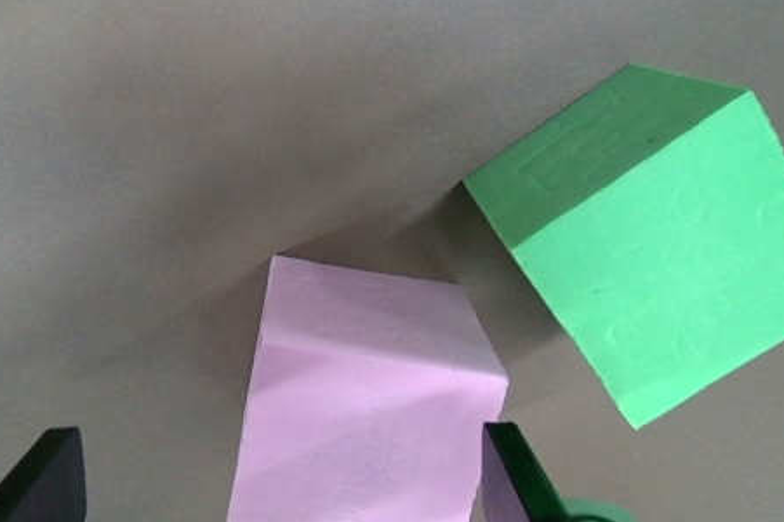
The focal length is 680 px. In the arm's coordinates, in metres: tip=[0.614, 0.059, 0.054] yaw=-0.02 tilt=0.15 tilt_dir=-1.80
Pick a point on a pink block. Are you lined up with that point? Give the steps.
Pink block: pixel (367, 416)
Where the gripper would land: (283, 430)
Offset right in the picture ≈ 0.021 m
Offset up in the picture ≈ 0.003 m
Picture right, in the arm's axes = (cos(yaw), sin(yaw)) = (cos(-0.02), sin(-0.02)) = (1.000, -0.020)
Picture up, in the arm's axes = (-sin(yaw), cos(yaw)) = (0.020, 1.000)
Move = offset right * picture right + offset up * picture up = 0.021 * (1.000, -0.020) + 0.003 * (0.020, 1.000) = (0.021, 0.003) m
New position = tip + move = (0.614, 0.059) + (0.021, 0.003) = (0.635, 0.062) m
Length of the move = sqrt(0.021^2 + 0.003^2) = 0.021 m
Lined up (within 0.02 m)? 0.021 >= 0.02, so no
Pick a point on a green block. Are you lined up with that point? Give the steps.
Green block: pixel (663, 242)
Where the gripper would land: (283, 430)
Offset right in the picture ≈ 0.087 m
Offset up in the picture ≈ 0.049 m
Picture right, in the arm's axes = (cos(yaw), sin(yaw)) = (cos(-0.02), sin(-0.02)) = (1.000, -0.020)
Picture up, in the arm's axes = (-sin(yaw), cos(yaw)) = (0.020, 1.000)
Move = offset right * picture right + offset up * picture up = 0.087 * (1.000, -0.020) + 0.049 * (0.020, 1.000) = (0.088, 0.047) m
New position = tip + move = (0.614, 0.059) + (0.088, 0.047) = (0.702, 0.106) m
Length of the move = sqrt(0.088^2 + 0.047^2) = 0.100 m
Lined up (within 0.02 m)? 0.100 >= 0.02, so no
